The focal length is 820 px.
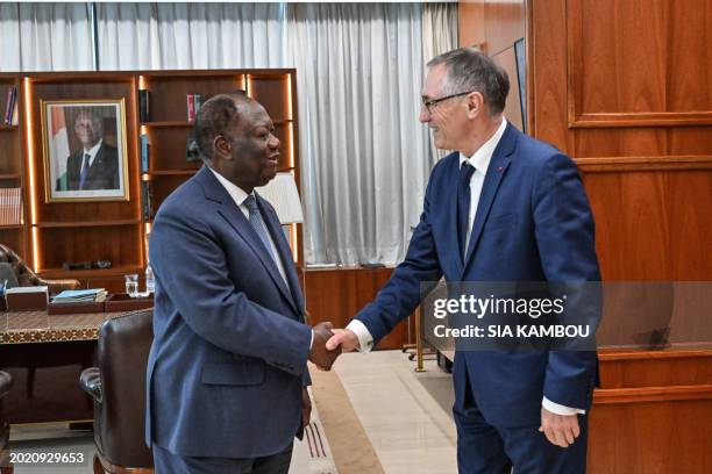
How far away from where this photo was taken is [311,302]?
7.20m

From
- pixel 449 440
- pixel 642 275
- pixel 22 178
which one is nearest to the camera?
pixel 642 275

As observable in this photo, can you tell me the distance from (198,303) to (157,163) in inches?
226

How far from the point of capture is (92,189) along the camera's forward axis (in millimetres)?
7125

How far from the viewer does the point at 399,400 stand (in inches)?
219

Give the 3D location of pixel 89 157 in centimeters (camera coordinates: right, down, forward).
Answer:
(-232, -69, 709)

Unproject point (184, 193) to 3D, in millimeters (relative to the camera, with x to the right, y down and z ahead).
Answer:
(-413, -105, 1968)

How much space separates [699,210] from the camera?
2.78m

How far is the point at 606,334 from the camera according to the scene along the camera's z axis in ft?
9.24

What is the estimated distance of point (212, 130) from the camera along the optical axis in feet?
6.68

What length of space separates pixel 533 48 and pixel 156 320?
1.53 meters

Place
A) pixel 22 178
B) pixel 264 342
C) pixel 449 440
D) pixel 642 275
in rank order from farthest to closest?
1. pixel 22 178
2. pixel 449 440
3. pixel 642 275
4. pixel 264 342

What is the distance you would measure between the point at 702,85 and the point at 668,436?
1.21 m

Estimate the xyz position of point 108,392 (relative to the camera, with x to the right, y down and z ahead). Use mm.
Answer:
(-828, 520, 2740)

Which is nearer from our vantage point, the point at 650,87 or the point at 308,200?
the point at 650,87

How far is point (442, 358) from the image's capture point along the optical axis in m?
6.34

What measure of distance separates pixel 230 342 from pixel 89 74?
18.9 ft

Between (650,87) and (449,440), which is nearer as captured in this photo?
(650,87)

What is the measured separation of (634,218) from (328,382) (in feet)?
12.1

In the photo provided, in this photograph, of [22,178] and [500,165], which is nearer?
[500,165]

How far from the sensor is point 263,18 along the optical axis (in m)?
7.59

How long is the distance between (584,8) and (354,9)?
204 inches

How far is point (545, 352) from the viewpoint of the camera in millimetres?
2002
